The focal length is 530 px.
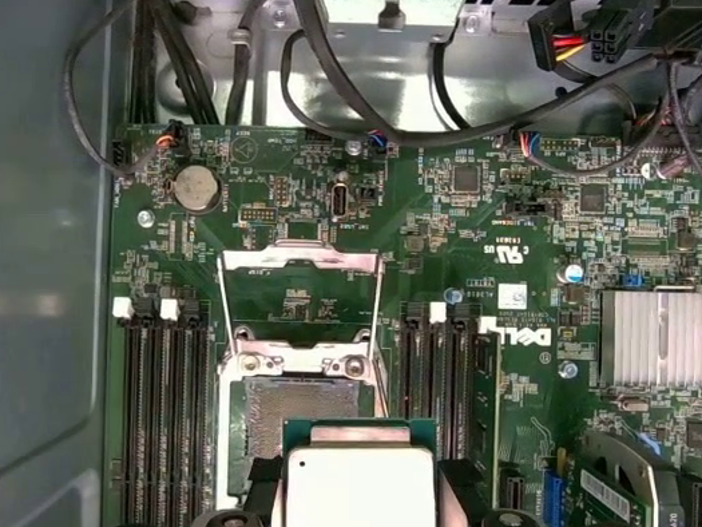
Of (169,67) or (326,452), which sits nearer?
(326,452)

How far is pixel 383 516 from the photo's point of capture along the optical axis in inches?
5.65

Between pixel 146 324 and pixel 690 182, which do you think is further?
pixel 690 182

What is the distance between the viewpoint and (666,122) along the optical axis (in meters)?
0.243

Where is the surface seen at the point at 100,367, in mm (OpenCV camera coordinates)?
(-113, 47, 232)

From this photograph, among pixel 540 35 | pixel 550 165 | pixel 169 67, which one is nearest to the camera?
pixel 540 35

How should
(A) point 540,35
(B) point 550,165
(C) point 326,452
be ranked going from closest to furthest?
(C) point 326,452
(A) point 540,35
(B) point 550,165

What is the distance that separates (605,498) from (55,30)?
0.872ft

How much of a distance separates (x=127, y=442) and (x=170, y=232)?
0.319 feet

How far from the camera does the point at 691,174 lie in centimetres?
24.9

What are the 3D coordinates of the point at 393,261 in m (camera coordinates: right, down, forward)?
(0.019, -0.001, 0.243)

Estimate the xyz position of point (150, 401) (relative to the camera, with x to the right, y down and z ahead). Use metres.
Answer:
(-0.091, 0.063, 0.234)

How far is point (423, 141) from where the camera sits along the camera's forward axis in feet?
0.771

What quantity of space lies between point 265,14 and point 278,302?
139 millimetres

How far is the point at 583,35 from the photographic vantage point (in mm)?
204

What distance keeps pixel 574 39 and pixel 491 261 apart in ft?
0.314

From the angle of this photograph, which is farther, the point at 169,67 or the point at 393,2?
the point at 169,67

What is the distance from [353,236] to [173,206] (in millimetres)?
84

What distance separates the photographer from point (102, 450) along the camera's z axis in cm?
23.7

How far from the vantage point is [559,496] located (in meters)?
0.231

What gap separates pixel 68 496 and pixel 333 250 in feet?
0.503

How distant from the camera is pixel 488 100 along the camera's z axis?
26.0 cm

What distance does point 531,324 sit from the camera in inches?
9.61
